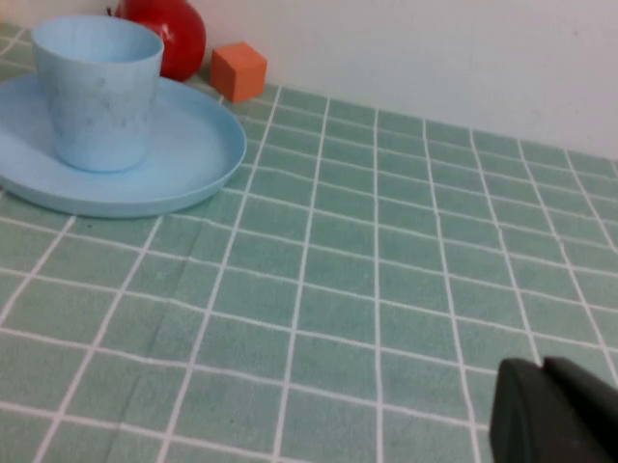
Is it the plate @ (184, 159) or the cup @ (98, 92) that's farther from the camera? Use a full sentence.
Of the two, the plate @ (184, 159) and the cup @ (98, 92), the farther is the plate.
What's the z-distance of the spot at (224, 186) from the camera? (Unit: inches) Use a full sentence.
From the viewpoint of this photo, the spot at (224, 186) is 17.0 inches away.
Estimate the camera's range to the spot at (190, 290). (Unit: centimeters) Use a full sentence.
From where the picture was taken, the spot at (190, 290) is about 34.0 centimeters away.
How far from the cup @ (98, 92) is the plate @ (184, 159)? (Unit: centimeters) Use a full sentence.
The vector from the plate @ (184, 159) to the cup @ (98, 92) has a length of 10.1 centimeters.
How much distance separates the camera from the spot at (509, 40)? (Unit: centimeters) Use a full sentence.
The camera is separated from the spot at (509, 40) by 54.8 centimeters.
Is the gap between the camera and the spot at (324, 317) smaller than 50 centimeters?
yes
